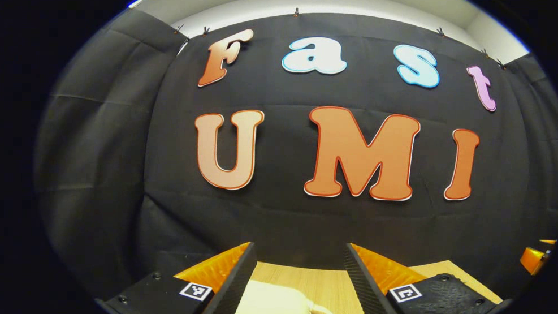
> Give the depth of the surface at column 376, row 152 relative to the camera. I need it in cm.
Its depth is about 51.2 centimetres.
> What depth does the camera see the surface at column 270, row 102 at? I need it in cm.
That's 59.8 centimetres.
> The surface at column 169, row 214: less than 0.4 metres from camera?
No.
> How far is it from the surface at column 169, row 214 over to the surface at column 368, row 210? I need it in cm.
Straight line: 88.0 centimetres.
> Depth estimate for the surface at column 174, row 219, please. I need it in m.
Approximately 0.728 metres.
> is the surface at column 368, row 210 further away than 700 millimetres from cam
No.
